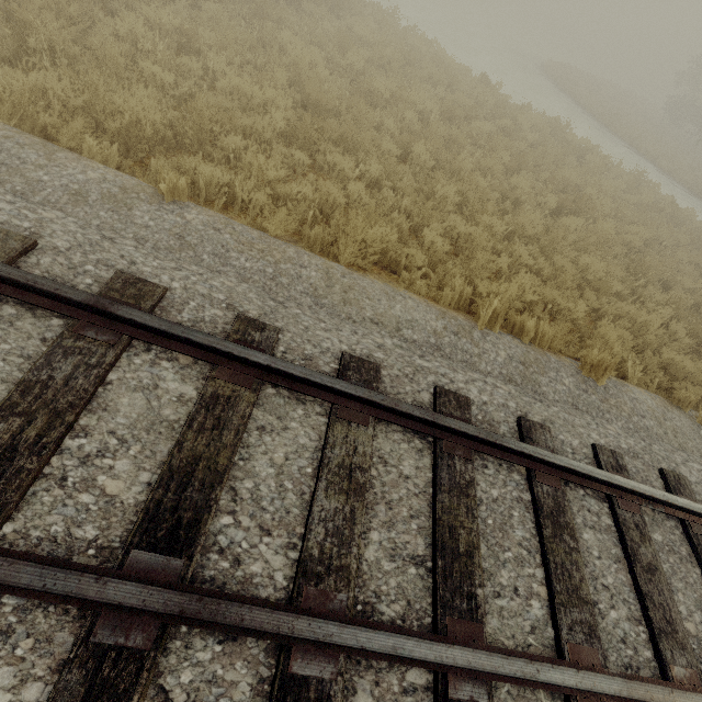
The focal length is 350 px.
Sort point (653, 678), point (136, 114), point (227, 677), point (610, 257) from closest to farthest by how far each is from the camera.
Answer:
point (227, 677), point (653, 678), point (136, 114), point (610, 257)

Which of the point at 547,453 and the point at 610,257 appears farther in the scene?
the point at 610,257

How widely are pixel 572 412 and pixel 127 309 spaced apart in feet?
15.3

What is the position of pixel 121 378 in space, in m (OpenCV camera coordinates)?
(-1.60, 0.20, 2.45)

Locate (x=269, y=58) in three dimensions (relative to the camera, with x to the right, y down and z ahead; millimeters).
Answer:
(-1719, -6148, 7383)

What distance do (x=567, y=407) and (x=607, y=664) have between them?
8.12 feet

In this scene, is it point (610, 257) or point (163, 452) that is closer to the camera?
point (163, 452)

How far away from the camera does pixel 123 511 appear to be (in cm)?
205

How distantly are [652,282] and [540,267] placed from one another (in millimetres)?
4557

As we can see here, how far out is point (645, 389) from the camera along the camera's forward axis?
5.73 meters

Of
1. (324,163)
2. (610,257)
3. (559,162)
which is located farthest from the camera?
(559,162)

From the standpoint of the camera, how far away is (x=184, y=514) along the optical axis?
2.10 metres

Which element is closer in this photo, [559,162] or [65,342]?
[65,342]

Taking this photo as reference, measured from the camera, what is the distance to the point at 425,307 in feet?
14.5

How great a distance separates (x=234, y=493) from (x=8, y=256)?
2.41 metres

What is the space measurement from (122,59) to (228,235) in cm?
345

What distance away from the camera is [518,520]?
3.00m

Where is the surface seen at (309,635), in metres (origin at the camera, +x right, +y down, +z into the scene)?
(-0.22, 1.51, 1.86)

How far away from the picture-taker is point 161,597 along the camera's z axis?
1.73 meters

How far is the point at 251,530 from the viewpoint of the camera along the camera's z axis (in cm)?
224

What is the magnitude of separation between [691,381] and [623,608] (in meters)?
5.35

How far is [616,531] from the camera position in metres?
3.33

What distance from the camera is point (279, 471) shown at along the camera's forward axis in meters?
2.50
